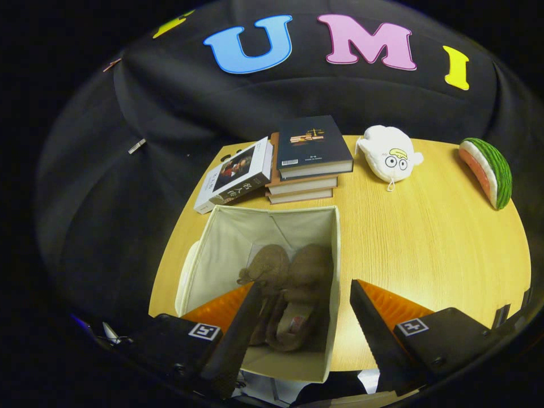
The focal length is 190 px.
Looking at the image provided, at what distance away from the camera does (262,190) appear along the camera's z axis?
1.755 feet

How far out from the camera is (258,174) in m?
0.41

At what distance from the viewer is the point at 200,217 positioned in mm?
541

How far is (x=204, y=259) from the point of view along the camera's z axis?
25.3 cm

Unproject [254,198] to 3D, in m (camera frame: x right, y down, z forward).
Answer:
(-0.052, -0.020, 0.530)

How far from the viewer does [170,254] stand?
1.610 ft

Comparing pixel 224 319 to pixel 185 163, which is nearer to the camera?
pixel 224 319

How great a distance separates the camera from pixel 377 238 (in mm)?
346

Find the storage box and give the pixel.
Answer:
[330, 249]

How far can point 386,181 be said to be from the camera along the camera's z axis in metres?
0.41

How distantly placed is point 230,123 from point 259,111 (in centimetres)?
13.5

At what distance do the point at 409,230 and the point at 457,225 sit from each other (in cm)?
14.8

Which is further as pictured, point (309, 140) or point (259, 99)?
point (259, 99)

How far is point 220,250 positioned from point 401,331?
0.29 metres

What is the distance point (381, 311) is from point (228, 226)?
0.28 m

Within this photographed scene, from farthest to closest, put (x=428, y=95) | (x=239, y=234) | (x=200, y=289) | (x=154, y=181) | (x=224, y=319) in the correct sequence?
(x=154, y=181) → (x=428, y=95) → (x=239, y=234) → (x=200, y=289) → (x=224, y=319)

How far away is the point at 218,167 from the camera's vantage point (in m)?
0.58

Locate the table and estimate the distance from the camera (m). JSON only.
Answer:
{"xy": [437, 243], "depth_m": 0.279}

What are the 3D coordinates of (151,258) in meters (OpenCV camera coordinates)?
(-0.606, 0.285, 0.728)
